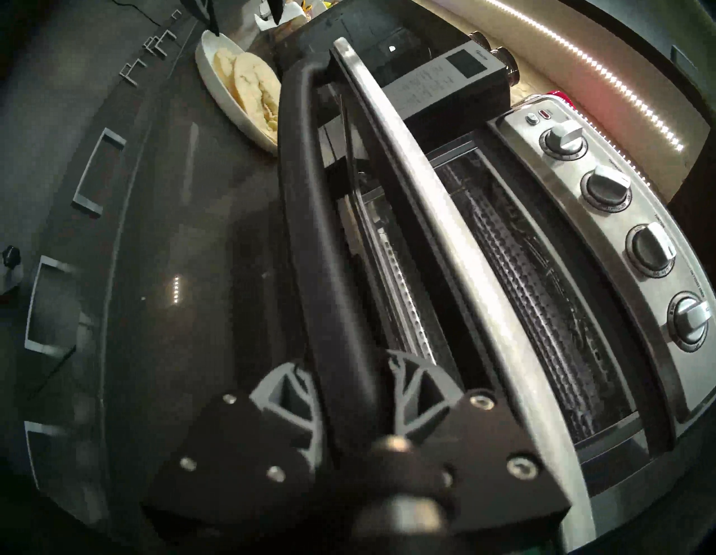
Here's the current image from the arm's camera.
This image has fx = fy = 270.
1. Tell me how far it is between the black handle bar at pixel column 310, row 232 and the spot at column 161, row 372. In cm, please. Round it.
They're about 9 centimeters apart.
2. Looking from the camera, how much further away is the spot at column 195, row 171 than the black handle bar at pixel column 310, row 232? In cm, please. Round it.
That's about 8 centimeters.
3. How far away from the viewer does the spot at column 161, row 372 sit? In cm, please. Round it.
Looks like 11 centimeters.
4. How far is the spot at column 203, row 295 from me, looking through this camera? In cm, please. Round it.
The camera is 15 centimeters from the spot at column 203, row 295.
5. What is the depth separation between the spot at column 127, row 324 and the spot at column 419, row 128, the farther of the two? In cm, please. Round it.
23 centimeters, approximately.
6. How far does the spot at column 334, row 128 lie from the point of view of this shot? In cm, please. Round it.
Close to 38 centimeters.
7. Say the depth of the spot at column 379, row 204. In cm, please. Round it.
Roughly 34 centimeters.
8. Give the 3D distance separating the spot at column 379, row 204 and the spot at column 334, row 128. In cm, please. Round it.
~14 centimeters
